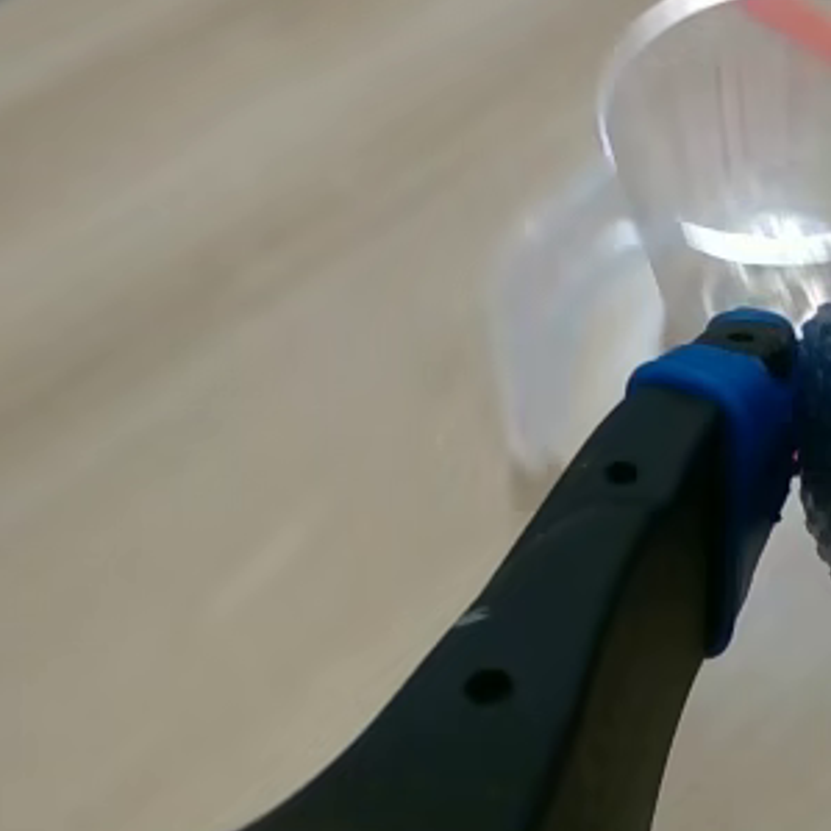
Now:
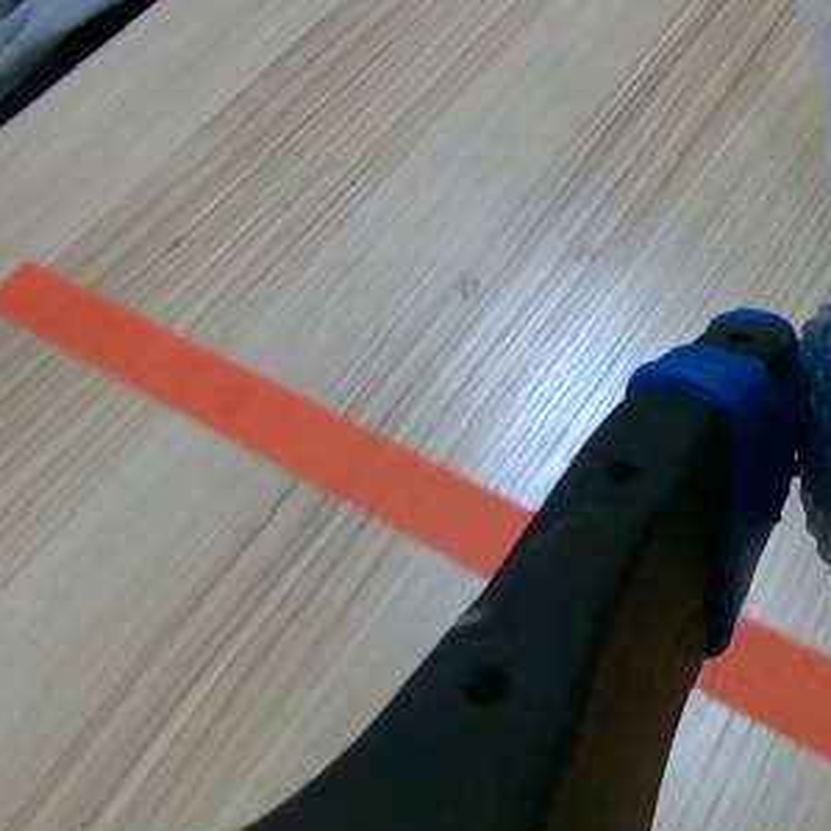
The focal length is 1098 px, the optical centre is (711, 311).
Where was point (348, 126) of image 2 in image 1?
out of view
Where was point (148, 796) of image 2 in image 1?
[555, 78]
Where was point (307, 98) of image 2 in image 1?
out of view
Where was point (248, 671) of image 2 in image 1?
[618, 39]
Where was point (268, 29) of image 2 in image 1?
out of view
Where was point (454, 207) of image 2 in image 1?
out of view
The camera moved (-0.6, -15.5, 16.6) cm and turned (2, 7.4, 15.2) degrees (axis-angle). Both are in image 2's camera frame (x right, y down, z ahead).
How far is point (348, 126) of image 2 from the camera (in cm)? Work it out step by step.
Match in image 1: out of view, so can't triangulate
Estimated depth ≈ 36.8 cm
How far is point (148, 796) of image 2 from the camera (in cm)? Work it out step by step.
Match in image 1: (555, 78)
Lens distortion: small
With the camera's turn undone = (555, 78) rotated by (-2, -7.4, -15.2) degrees = (357, 180)
Shift in y = 180 - 796 = -616 px
Pixels from centre = 180 - 311 = -131 px
Depth = (focal length * move down - pixels from centre * move ahead) / shift = (1098 * (-15.5) - (-131) * 16.6) / (-616) = (-17019 - (-2174.6)) / (-616) = -14844.4 / (-616) = 24.1 cm
